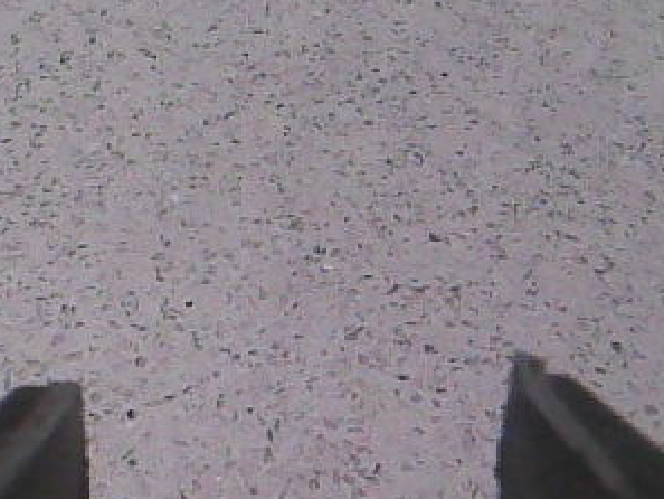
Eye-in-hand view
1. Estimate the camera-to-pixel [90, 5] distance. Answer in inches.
12.7
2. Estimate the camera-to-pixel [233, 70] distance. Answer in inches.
12.4
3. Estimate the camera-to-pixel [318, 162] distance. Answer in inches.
11.8
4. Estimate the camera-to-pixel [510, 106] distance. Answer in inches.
12.8
